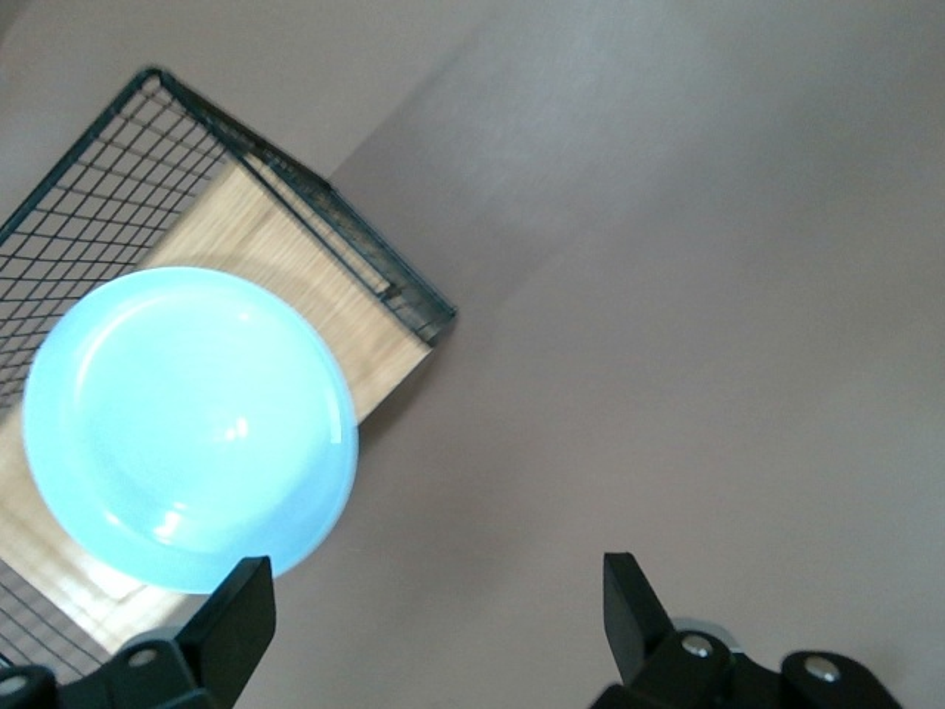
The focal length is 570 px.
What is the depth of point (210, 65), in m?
0.46
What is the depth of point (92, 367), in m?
0.32
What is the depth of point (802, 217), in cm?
46.3
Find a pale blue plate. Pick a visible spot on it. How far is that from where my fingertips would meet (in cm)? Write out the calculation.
Where the fingertips would meet: pixel (438, 565), depth: about 16.4 cm
Pale blue plate: pixel (192, 427), depth: about 32.8 cm
Ahead = object depth - fingertip depth = 32.8 - 16.4 = 16.4 cm
Right of the fingertips: about -15.3 cm
Down from the fingertips: about -1.9 cm
Total distance = sqrt(ahead^2 + right^2 + down^2) = sqrt(16.4^2 + (-15.3)^2 + (-1.9)^2) = 22.5 cm
